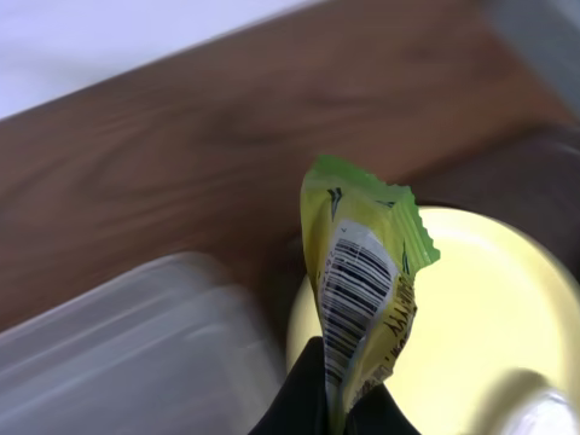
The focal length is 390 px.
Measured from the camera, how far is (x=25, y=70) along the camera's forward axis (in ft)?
1.084

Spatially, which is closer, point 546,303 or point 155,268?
point 546,303

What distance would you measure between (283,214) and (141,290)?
0.377 ft

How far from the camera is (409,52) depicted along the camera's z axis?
13.67 inches

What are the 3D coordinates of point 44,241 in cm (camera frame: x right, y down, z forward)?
(-18.6, 1.8, 31.6)

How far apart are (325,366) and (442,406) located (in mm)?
206

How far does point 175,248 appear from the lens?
30.2 centimetres

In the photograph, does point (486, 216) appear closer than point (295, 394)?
No

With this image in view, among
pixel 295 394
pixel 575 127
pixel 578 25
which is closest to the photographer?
pixel 295 394

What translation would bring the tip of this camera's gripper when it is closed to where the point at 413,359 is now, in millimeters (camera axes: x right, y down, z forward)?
(73, 59, 155)

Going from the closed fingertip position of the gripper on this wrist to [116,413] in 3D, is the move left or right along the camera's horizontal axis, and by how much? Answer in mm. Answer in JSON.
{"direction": "left", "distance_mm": 119}

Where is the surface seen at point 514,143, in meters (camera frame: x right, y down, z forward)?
(0.181, -0.060, 0.300)

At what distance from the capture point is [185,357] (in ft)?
0.883

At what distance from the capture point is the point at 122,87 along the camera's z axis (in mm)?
365

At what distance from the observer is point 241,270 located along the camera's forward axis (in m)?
0.289

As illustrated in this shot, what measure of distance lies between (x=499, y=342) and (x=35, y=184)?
37.1 cm

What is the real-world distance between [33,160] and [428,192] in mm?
323

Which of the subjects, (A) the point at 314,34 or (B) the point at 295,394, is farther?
(A) the point at 314,34

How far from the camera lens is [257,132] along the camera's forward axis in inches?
13.09

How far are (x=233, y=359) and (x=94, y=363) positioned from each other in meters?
0.094

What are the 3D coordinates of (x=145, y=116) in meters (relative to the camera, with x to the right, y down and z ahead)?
(-0.123, -0.087, 0.350)

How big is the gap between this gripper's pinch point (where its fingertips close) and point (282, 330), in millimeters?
177

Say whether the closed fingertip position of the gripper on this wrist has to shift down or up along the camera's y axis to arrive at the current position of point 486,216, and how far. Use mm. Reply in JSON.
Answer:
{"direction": "up", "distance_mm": 34}

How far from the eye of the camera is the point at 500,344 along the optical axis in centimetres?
24.5

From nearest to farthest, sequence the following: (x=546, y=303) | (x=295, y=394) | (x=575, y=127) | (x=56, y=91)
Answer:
(x=295, y=394) < (x=546, y=303) < (x=575, y=127) < (x=56, y=91)

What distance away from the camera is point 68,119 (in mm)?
357

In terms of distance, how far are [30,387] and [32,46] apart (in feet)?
0.806
